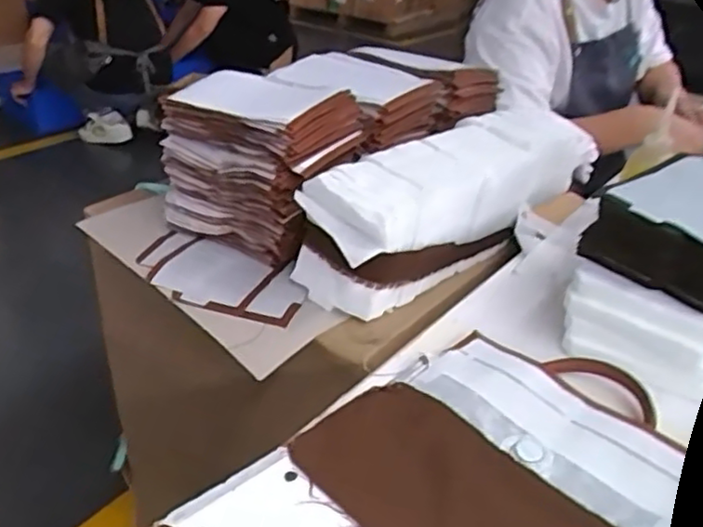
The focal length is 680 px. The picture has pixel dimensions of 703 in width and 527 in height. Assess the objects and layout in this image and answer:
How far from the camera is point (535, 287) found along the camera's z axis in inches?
27.24

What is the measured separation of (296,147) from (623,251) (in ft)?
1.070

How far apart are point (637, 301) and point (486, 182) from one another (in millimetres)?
194

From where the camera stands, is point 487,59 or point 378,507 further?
point 487,59

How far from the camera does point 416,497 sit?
0.452 metres

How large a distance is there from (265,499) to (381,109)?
1.519 feet

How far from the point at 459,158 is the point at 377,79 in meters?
0.245

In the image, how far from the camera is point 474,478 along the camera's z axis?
18.33 inches

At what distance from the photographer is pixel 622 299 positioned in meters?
0.559

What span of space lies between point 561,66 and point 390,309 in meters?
0.567

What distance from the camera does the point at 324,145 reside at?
71.9cm

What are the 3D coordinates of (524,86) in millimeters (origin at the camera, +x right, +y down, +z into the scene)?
(266, -271, 1039)

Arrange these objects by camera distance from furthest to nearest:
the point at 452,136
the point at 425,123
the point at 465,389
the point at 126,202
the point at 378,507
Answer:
1. the point at 126,202
2. the point at 425,123
3. the point at 452,136
4. the point at 465,389
5. the point at 378,507

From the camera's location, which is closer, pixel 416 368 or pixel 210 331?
pixel 416 368

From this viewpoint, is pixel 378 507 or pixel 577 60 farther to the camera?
pixel 577 60

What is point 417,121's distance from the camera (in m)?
0.818

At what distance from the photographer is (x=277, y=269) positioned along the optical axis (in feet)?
2.474

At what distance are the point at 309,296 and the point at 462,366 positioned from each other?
0.199 m

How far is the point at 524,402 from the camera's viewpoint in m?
0.533

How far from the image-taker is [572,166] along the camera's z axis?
81.6 cm

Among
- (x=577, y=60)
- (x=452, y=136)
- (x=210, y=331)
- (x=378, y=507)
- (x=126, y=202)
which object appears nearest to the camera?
(x=378, y=507)

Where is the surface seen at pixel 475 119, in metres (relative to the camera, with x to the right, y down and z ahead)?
(0.145, -0.169, 0.792)

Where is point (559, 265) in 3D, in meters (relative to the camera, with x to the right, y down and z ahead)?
(0.221, 0.002, 0.719)
